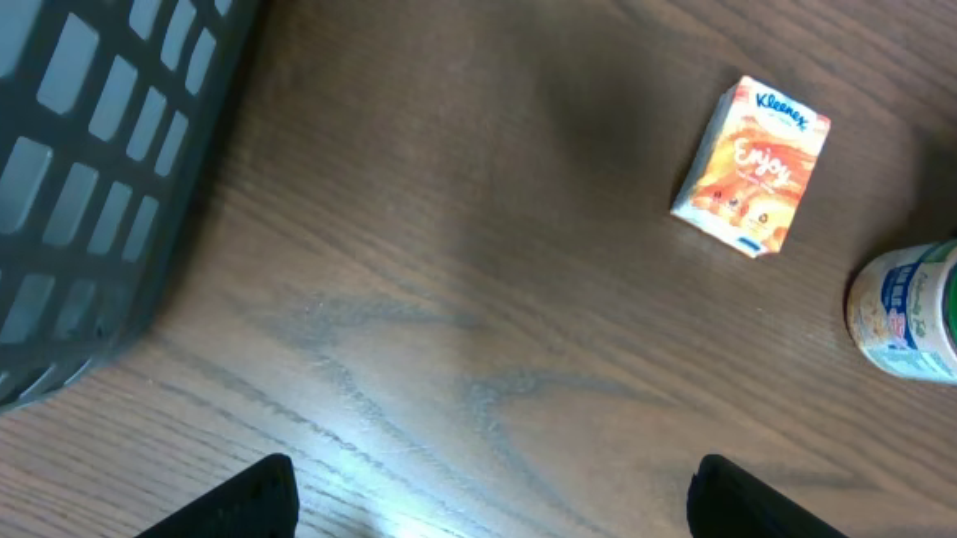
If the image is revealed gradually from the bottom up, which of the green-lidded jar or the orange Kleenex tissue pack appears last?

the orange Kleenex tissue pack

Judged from the camera's view, is the sentence 'the orange Kleenex tissue pack is not on the gripper's right' true or false?

false

Suppose the green-lidded jar is dragged straight away from the orange Kleenex tissue pack. Which way does it move in the camera's view, left or right?

right

If the gripper moved right, as seen from its wrist camera, would that carry it toward the green-lidded jar?

yes

